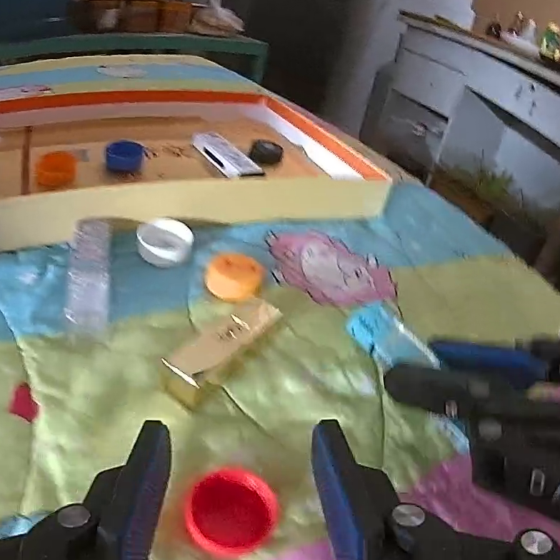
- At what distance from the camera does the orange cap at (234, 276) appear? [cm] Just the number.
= 22.2
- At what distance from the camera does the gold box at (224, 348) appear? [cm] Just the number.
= 17.8
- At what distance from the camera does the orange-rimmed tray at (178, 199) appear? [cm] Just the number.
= 24.9
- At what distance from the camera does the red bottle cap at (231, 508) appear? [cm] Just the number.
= 13.9
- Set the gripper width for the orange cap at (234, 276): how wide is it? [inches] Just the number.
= 1.2
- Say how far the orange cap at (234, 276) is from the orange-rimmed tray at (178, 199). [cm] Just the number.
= 6.5
